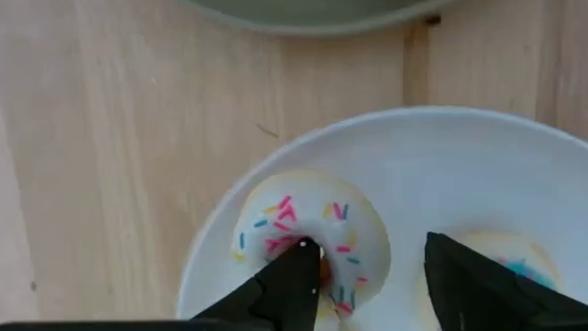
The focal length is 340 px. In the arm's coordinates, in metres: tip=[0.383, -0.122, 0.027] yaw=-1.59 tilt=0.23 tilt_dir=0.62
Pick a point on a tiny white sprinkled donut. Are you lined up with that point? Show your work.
Tiny white sprinkled donut: at (326, 218)
Going straight down, the gripper lands at: (369, 242)
Error right in the image ≈ -0.012 m
Error up in the image ≈ 0.010 m
Image right, in the arm's axes = (cos(yaw), sin(yaw)) = (cos(-1.59), sin(-1.59)) = (-0.019, -1.000)
Image up, in the arm's axes = (-sin(yaw), cos(yaw)) = (1.000, -0.019)
Move = error right * image right + error up * image up = -0.012 * (-0.019, -1.000) + 0.010 * (1.000, -0.019) = (0.010, 0.012) m
New position = tip + move = (0.383, -0.122) + (0.010, 0.012) = (0.393, -0.110) m
Distance to move = sqrt(0.010^2 + 0.012^2) = 0.016 m
Lined up (within 0.02 m)? 0.016 < 0.02, so yes
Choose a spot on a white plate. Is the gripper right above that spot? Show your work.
White plate: at (460, 170)
Going straight down, the gripper lands at: (369, 242)
Error right in the image ≈ 0.031 m
Error up in the image ≈ 0.021 m
Image right, in the arm's axes = (cos(yaw), sin(yaw)) = (cos(-1.59), sin(-1.59)) = (-0.019, -1.000)
Image up, in the arm's axes = (-sin(yaw), cos(yaw)) = (1.000, -0.019)
Move = error right * image right + error up * image up = 0.031 * (-0.019, -1.000) + 0.021 * (1.000, -0.019) = (0.020, -0.031) m
New position = tip + move = (0.383, -0.122) + (0.020, -0.031) = (0.403, -0.153) m
Distance to move = sqrt(0.020^2 + (-0.031)^2) = 0.037 m
Lined up (within 0.02 m)? 0.037 >= 0.02, so no
